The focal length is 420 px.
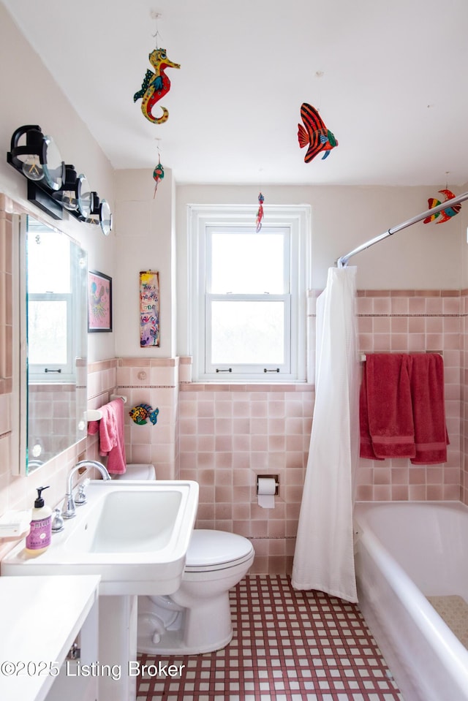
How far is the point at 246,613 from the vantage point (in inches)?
84.6

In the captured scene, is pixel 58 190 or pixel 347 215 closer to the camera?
pixel 58 190

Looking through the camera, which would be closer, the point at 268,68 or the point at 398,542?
the point at 268,68

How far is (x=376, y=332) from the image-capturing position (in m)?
2.50

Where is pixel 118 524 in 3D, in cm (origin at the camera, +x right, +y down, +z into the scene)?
(-45, 68, 165)

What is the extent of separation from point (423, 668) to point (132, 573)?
110 centimetres

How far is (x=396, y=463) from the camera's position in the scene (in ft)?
8.25

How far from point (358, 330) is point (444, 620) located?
148cm

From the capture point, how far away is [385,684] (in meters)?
1.72

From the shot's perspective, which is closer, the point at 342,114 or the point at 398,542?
the point at 342,114

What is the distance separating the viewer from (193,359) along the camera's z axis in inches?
103

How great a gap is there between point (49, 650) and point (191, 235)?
7.23 ft

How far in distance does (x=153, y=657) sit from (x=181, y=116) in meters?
2.33

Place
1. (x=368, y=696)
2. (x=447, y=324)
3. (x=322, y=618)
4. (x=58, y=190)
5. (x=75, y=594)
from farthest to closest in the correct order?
(x=447, y=324) > (x=322, y=618) > (x=368, y=696) > (x=58, y=190) > (x=75, y=594)

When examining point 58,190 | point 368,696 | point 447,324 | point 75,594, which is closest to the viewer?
point 75,594

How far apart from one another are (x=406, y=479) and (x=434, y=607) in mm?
659

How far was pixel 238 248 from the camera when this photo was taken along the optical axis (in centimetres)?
267

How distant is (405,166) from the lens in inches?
88.1

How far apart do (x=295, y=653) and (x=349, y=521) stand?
2.07 ft

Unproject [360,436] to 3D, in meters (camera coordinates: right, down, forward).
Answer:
(0.70, 0.48, 2.36)

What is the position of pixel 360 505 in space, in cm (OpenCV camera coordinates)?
(73, 89, 244)

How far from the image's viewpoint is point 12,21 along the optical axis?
124cm

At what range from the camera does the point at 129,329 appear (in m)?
2.31
